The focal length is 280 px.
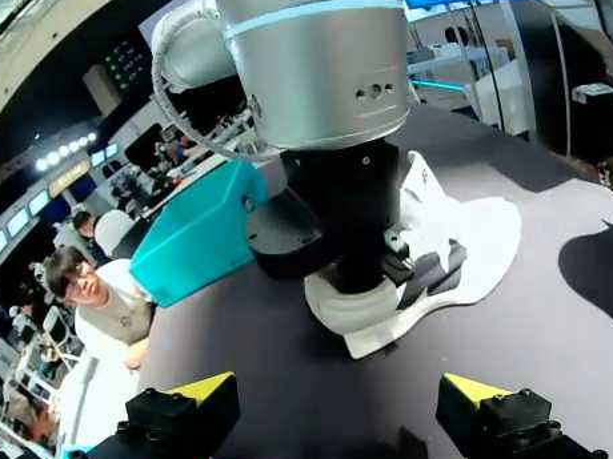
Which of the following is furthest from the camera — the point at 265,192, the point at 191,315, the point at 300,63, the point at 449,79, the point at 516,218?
the point at 449,79

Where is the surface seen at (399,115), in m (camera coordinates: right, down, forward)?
(0.048, -0.064, 0.139)

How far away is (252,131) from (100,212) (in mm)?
4414

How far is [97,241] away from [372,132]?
215.1 centimetres

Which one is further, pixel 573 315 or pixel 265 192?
pixel 265 192

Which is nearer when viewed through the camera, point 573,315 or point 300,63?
point 300,63

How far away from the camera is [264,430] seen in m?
0.268

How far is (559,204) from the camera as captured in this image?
30.9 centimetres

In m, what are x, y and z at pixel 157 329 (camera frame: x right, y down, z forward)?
(-0.352, 0.215, 0.561)

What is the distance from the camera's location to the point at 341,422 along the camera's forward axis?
240 mm

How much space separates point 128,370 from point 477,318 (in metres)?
1.362

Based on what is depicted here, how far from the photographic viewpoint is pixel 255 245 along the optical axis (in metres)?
0.189

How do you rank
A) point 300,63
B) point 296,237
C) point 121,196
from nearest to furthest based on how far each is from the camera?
1. point 300,63
2. point 296,237
3. point 121,196

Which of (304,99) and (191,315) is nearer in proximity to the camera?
(304,99)

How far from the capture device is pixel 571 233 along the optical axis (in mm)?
261

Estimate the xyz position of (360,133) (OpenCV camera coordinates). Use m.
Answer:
(0.026, -0.049, 0.135)

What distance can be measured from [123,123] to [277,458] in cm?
694.2

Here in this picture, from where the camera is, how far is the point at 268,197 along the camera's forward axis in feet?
2.681

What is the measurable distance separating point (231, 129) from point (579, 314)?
414.3 cm

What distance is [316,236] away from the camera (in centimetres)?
18.1

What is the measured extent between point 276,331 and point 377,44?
37.3 centimetres

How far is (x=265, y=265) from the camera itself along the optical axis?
189 mm

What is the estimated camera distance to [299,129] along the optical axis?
137 mm
